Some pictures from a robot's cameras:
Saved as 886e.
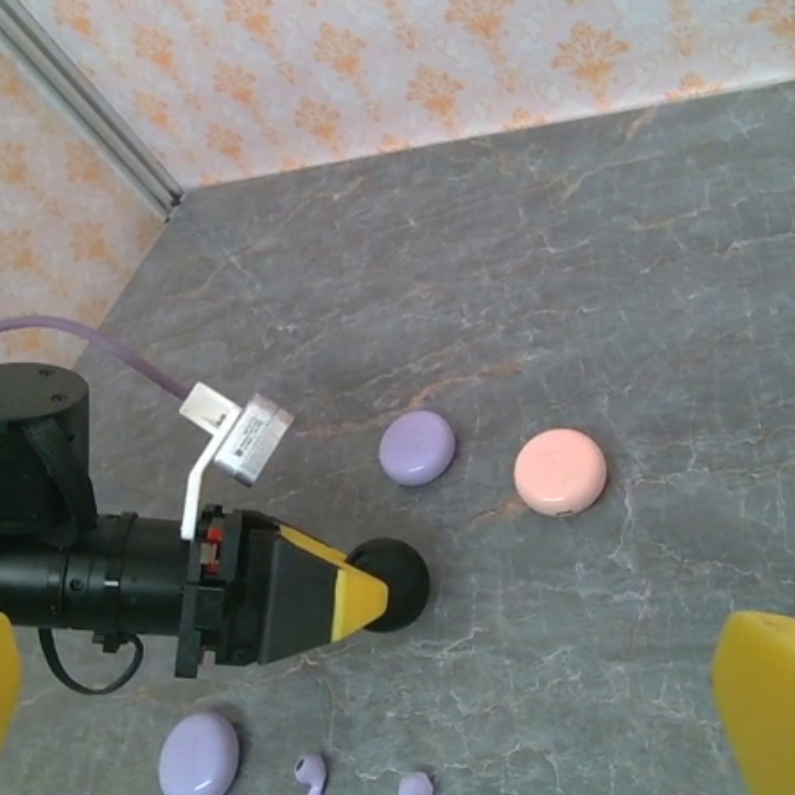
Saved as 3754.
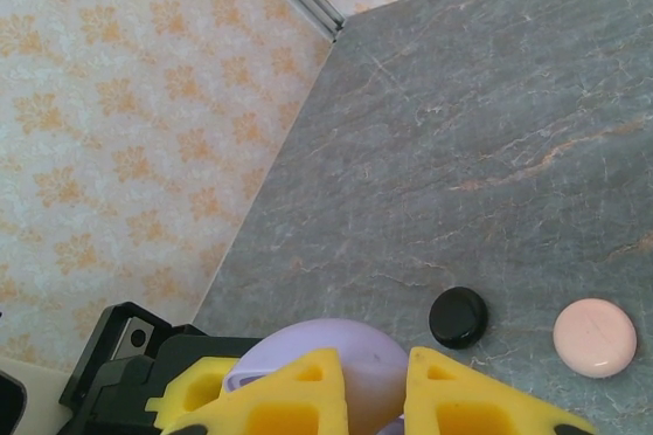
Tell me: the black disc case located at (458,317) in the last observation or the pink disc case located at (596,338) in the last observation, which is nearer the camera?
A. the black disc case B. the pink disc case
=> B
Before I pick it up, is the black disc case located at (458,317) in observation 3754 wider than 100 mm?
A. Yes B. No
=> B
